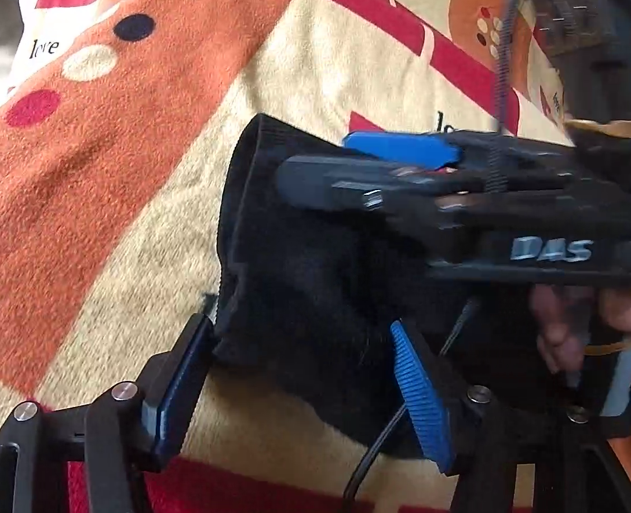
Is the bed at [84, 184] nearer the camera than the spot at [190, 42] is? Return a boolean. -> True
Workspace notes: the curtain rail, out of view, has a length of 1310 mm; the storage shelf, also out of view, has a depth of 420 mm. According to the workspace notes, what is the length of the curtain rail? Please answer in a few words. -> 1310 mm
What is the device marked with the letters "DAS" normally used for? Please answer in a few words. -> Gripping and handling objects
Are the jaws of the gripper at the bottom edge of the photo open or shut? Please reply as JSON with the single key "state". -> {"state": "open"}
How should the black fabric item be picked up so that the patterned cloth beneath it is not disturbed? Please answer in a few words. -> Pinch it gently and lift upwards
